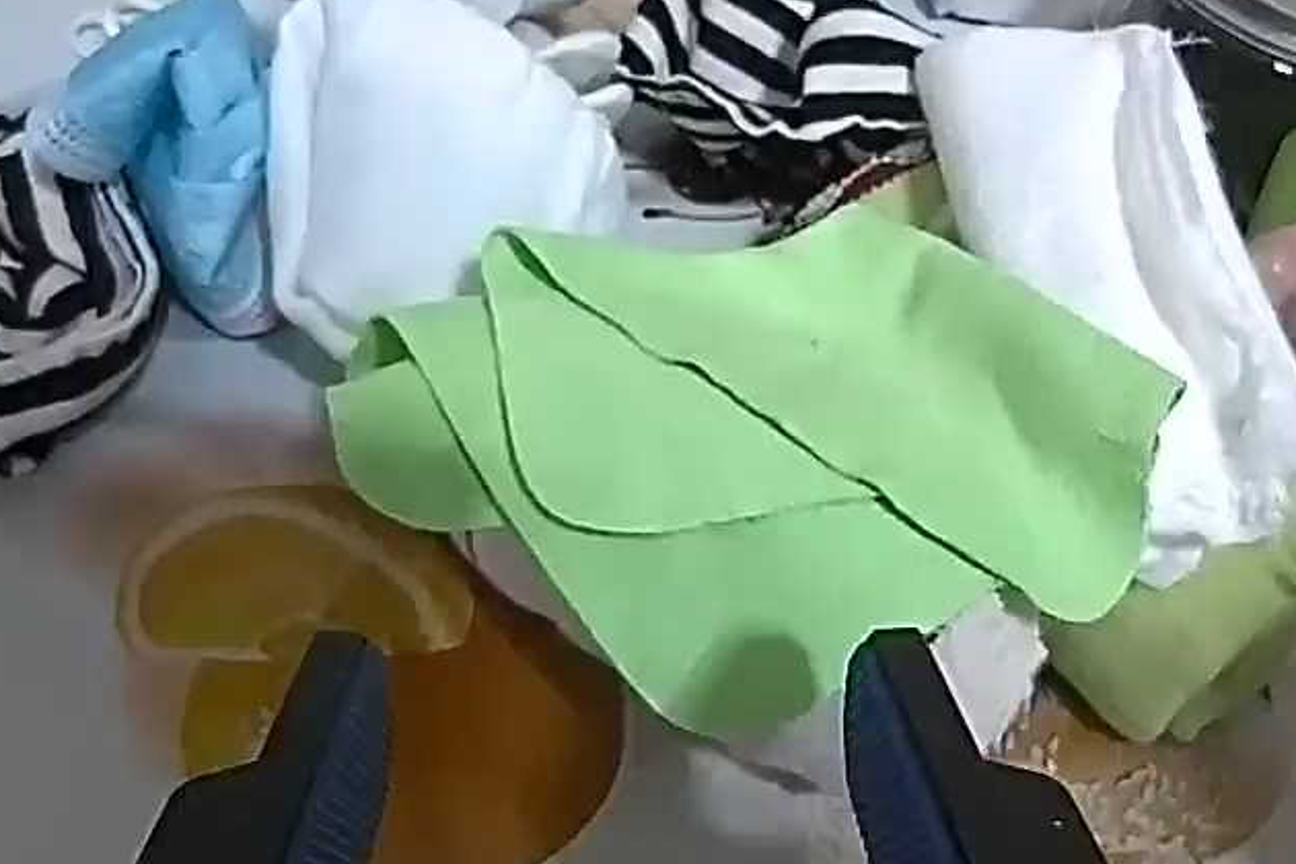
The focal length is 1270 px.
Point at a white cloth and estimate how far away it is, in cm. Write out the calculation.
Pixel: (412, 132)
Endpoints: (268, 171), (617, 153)
Size in the image = √((617 − 268)² + (171 − 153)²) = 349 px
Physical size ≈ 5.7 cm
Distance from the camera = focal length × physical size / size in the image = 1270 × 5.7 / 349 = 20.7 cm
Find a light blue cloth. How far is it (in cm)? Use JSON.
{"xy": [161, 114], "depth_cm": 19.7}
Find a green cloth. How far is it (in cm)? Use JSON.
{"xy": [756, 457], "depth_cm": 15.2}
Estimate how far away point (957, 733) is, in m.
0.098
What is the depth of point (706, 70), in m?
0.240
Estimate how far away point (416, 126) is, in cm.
19.5
